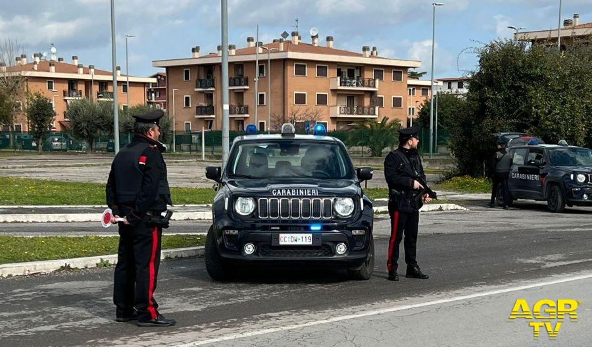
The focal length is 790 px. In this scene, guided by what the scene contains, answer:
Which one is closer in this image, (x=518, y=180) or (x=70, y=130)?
(x=518, y=180)

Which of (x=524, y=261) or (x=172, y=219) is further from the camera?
(x=172, y=219)

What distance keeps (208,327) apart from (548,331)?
2.99 m

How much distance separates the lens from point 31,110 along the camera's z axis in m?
73.4

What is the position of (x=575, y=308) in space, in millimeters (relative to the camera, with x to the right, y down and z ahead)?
(2775, 1340, 7867)

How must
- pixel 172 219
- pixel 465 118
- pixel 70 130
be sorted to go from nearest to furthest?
pixel 172 219 → pixel 465 118 → pixel 70 130

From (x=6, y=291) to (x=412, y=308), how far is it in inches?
177

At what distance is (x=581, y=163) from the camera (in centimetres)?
2067

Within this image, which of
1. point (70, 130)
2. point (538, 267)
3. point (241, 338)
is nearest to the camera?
point (241, 338)

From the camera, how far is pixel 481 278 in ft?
31.9

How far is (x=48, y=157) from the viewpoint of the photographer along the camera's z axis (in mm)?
60906

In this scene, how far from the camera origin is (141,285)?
711 centimetres

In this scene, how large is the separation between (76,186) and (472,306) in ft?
59.6

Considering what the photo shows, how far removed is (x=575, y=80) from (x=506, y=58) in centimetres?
252

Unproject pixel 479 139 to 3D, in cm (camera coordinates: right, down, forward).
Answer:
(654, -122, 2827)

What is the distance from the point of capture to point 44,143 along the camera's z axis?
77688mm

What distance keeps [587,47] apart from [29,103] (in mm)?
55653

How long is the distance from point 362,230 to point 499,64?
20.3 metres

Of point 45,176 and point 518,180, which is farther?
point 45,176

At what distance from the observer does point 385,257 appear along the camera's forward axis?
11.8 metres

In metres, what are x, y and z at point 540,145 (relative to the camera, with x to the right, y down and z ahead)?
(6.68, -0.77, 21.66)

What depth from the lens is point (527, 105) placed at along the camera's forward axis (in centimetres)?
2716

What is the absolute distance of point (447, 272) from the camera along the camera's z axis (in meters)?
10.2
